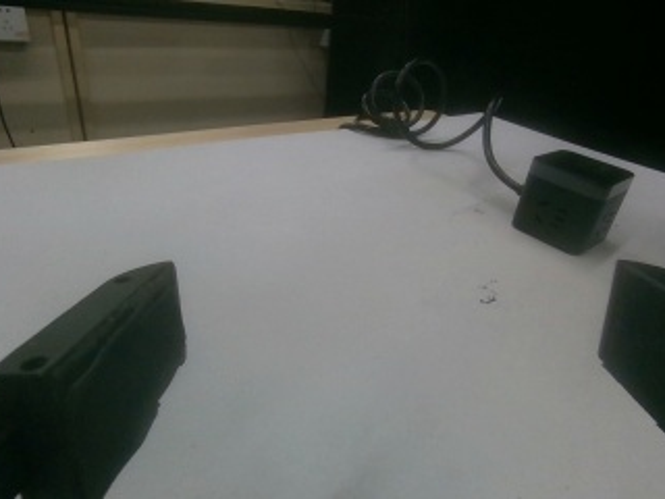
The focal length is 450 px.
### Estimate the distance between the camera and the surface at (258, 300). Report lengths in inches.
9.5

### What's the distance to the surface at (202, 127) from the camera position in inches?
59.2

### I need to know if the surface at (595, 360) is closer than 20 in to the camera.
yes

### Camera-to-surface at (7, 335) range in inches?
7.8

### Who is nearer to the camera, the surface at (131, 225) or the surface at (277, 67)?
surface at (131, 225)

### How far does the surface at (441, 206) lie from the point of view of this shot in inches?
14.7

